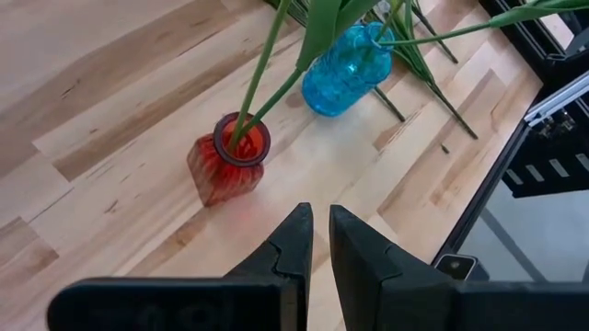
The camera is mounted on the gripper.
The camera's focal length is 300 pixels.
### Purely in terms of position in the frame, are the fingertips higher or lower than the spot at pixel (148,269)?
Higher

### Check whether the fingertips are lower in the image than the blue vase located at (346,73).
Yes

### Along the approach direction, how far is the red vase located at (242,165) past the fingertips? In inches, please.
3.2 in

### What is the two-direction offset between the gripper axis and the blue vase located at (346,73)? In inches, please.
1.4 in to the right and 1.7 in up

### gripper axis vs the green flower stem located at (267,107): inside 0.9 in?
No

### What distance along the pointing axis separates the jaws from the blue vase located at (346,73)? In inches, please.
7.7 in

